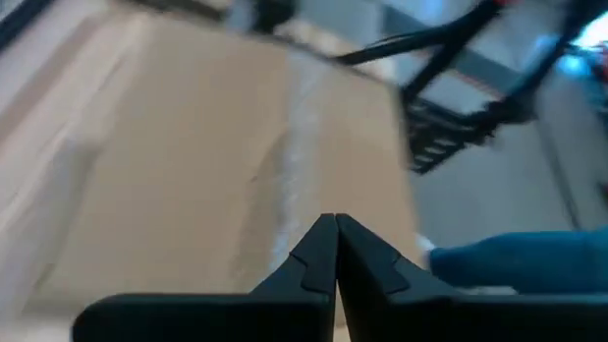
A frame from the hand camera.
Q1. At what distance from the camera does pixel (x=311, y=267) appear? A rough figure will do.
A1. about 7 cm

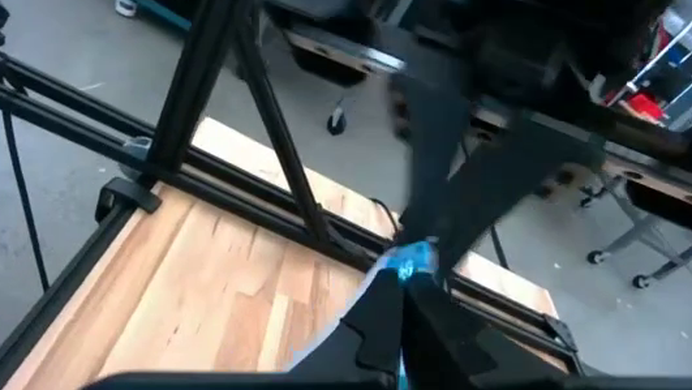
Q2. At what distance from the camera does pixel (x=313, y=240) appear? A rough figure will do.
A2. about 59 cm

